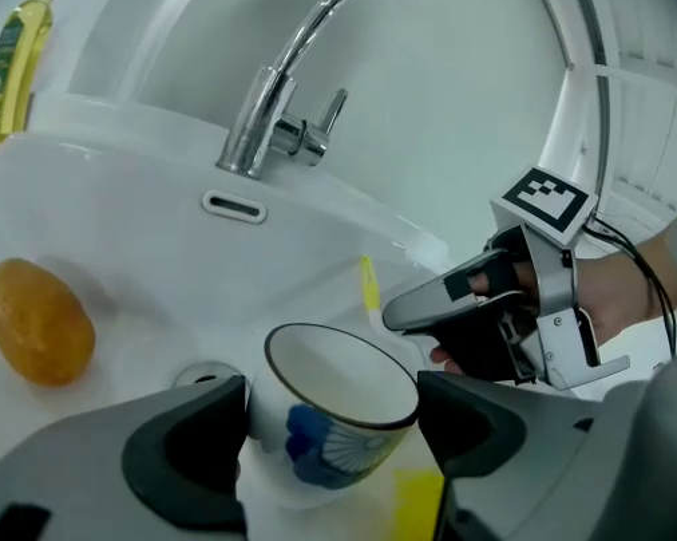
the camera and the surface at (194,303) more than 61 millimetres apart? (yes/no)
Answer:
Yes.
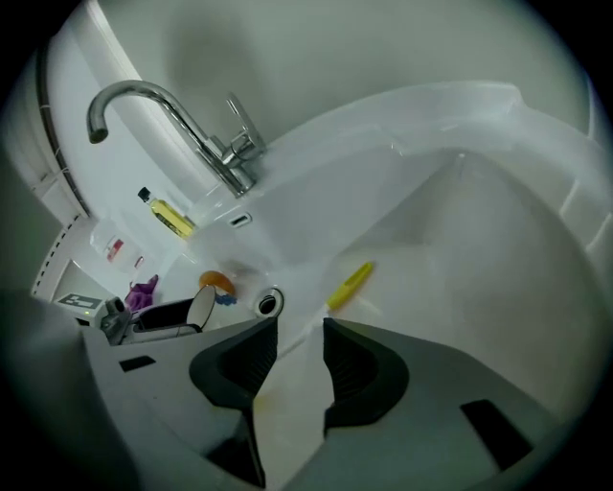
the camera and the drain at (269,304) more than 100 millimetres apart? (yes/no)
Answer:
Yes.
